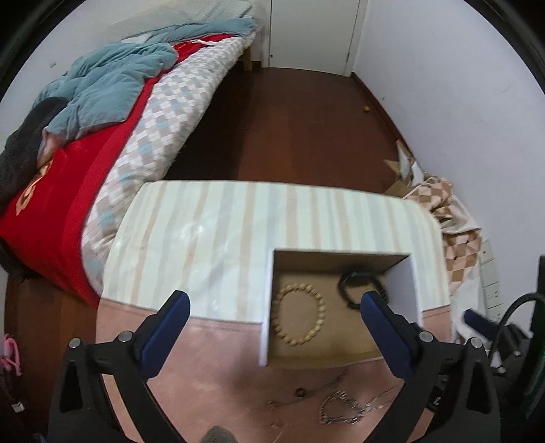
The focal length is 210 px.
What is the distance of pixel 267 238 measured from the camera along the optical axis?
300mm

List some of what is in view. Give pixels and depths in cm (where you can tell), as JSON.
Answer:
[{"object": "silver chain", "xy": [340, 406]}, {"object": "bed", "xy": [102, 119]}, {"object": "pink cloth", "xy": [211, 357], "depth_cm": 22.0}, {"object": "black band", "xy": [358, 283]}, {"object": "open white cardboard box", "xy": [267, 306], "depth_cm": 18.9}, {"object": "striped cloth", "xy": [222, 232], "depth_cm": 30.0}]

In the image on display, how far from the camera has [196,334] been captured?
0.232 metres

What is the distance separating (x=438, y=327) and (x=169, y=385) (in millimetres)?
417

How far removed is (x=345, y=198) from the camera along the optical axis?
13.39 inches

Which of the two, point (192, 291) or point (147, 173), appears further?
point (147, 173)

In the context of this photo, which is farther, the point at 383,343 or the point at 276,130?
the point at 276,130

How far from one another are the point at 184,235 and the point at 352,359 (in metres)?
0.280

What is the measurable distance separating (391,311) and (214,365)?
0.745 ft

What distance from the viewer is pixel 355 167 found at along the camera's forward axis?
1.013 metres

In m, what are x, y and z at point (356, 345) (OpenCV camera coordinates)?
(0.109, 0.152, 0.233)

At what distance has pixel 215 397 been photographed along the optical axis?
0.194m

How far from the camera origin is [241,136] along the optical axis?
1074mm

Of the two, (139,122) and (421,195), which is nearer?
(139,122)

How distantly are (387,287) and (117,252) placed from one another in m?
0.425

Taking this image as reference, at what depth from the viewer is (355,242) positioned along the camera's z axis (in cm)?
30.4

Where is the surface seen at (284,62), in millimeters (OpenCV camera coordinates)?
(109, -1721, 1625)

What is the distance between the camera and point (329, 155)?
103.5cm
